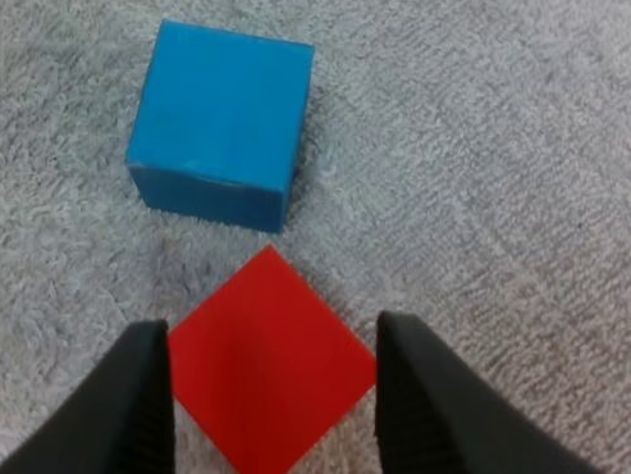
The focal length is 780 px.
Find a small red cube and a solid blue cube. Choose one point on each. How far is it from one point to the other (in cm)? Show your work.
Small red cube: pixel (268, 368), depth ≈ 17.0 cm
Solid blue cube: pixel (219, 118), depth ≈ 18.1 cm
Offset across the image ≈ 5.6 cm
Depth offset = 18.1 - 17.0 = 1.1 cm
Distance = √(offset across the image² + depth offset²) = √(5.6² + 1.1²) = 5.7 cm
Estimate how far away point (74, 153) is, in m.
0.221
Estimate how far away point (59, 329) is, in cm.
20.7
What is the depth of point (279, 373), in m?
0.169
